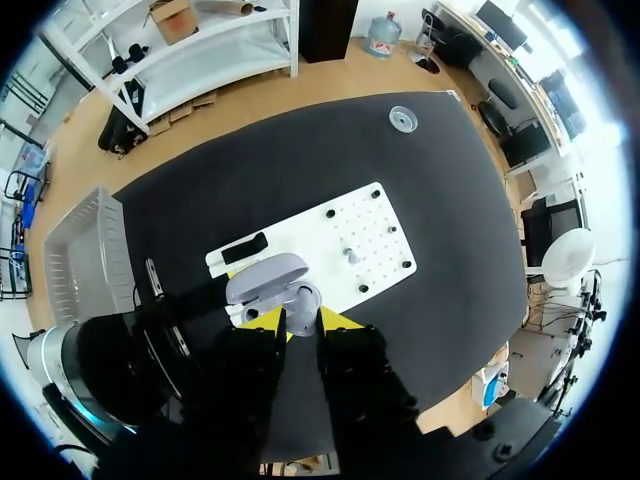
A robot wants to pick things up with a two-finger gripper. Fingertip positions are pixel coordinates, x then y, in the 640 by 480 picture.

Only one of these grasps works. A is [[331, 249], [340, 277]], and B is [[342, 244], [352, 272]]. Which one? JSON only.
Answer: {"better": "B", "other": "slips"}

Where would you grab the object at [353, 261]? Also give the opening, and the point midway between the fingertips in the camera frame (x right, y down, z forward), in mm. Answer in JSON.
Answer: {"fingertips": [[349, 245], [350, 270]], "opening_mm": 36, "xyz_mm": [60, 35, 297]}

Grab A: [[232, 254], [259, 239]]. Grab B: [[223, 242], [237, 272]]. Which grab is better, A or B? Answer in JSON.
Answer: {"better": "B", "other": "too_narrow"}

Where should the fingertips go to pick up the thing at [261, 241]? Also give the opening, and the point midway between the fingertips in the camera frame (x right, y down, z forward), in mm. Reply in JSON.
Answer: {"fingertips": [[241, 236], [253, 263]], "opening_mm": 42, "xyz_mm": [-86, 23, 291]}

